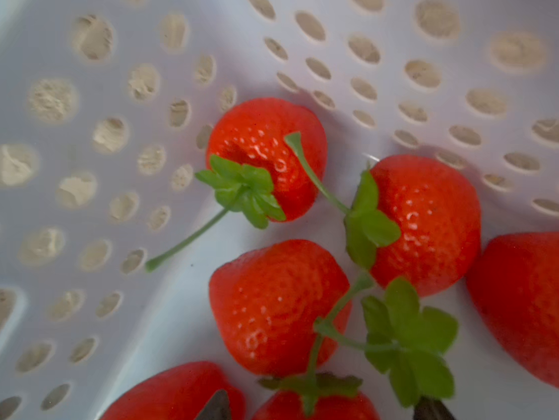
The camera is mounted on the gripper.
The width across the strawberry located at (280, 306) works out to 1.4 in.
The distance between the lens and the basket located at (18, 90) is 2.5 in.
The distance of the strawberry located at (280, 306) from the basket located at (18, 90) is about 2.6 in.
